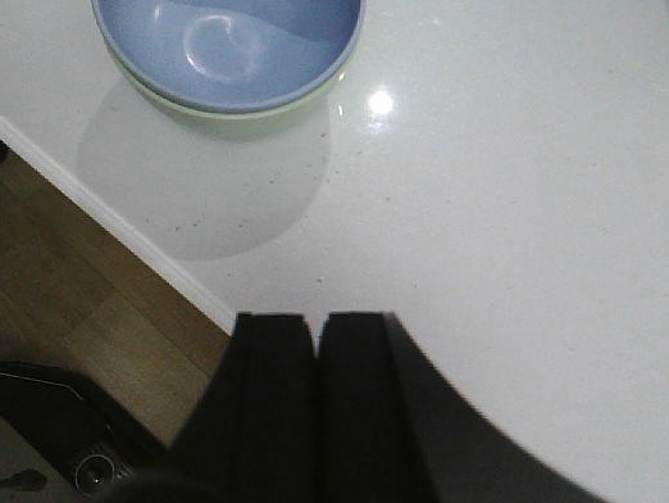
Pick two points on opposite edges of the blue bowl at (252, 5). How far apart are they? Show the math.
Actual size ≈ 13.2 cm
Edge pixels: (92, 5), (362, 5)
Apparent size = 362 − 92 = 270 px
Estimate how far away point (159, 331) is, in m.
1.040
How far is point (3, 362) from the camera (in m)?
0.978
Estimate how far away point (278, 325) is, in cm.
10.6
